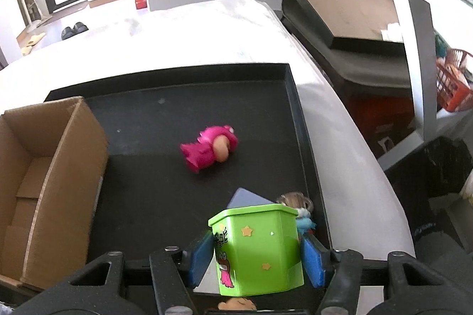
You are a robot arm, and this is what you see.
If the image centre were the origin and the x-axis pointed right, would the black tray located at 154,204's x value be negative or positive? -> negative
Is it false that the black tray located at 154,204 sits left of the photo's centre? -> no
